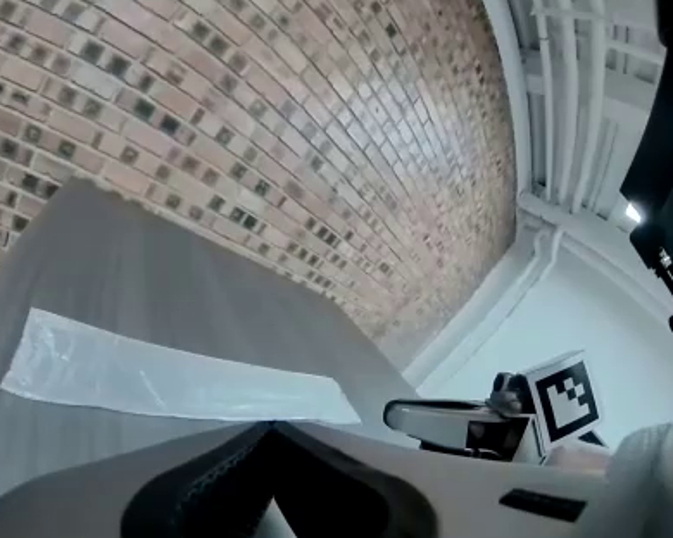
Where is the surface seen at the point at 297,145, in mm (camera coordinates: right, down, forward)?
(-110, -388, 771)

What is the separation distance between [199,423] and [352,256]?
104.7cm

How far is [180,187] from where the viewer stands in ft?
2.02

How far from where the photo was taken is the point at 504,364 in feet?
7.82

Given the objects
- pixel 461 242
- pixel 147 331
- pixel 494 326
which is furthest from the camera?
pixel 494 326

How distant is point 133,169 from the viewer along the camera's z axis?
512 mm

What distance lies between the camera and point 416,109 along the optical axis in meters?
0.98

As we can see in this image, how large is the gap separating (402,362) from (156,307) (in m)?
2.74

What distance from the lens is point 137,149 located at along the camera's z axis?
0.49 meters

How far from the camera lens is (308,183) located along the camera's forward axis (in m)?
0.87

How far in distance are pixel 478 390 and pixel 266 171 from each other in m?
2.77

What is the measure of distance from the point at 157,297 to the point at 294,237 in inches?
25.73

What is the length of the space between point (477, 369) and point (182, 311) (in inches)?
113.27

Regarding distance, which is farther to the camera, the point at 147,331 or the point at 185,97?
the point at 185,97

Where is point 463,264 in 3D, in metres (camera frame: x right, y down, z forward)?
(1.053, -0.041, 2.143)

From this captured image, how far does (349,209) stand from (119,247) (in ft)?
2.76

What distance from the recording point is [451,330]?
108.76 inches

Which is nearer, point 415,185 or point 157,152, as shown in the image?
point 157,152

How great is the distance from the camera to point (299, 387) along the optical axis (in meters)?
0.43

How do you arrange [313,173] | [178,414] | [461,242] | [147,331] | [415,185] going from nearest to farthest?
[178,414], [147,331], [313,173], [415,185], [461,242]

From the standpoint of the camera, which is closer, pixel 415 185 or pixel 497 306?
pixel 415 185

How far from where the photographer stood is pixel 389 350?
221.6 centimetres

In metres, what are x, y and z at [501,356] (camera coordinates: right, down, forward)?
(1.678, 0.836, 2.430)
